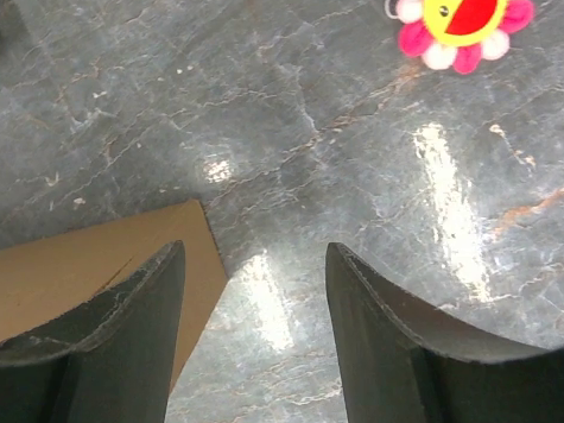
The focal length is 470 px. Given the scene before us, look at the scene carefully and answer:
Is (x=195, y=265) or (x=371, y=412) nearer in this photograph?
(x=371, y=412)

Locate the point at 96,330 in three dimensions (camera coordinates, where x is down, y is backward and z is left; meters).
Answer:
(0.021, -0.080, 0.032)

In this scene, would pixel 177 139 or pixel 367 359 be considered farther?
pixel 177 139

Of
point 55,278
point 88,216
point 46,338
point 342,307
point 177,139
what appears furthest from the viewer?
point 88,216

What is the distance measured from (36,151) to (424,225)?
0.856 feet

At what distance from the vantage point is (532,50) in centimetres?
24.1

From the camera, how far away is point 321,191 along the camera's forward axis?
0.926ft

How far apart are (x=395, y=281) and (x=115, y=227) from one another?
178 millimetres

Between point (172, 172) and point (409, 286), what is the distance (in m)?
0.16

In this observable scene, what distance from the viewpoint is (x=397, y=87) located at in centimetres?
25.8

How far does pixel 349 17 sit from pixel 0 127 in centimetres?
24.7

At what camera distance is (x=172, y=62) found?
10.92 inches

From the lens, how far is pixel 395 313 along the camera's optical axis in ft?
0.30

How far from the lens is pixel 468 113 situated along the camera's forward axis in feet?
0.84

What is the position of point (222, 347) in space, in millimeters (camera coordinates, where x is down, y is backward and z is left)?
(94, -325, 41)

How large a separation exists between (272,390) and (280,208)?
13.1cm

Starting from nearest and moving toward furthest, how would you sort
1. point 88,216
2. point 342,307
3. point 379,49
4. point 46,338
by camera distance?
point 46,338, point 342,307, point 379,49, point 88,216

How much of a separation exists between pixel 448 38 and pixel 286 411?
259 millimetres

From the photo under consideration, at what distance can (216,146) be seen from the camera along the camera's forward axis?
287 mm

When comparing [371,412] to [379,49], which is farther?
[379,49]

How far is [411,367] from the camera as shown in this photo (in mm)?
69

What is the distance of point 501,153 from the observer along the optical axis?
258mm

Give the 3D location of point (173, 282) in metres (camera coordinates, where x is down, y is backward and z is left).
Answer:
(0.020, -0.131, 0.031)
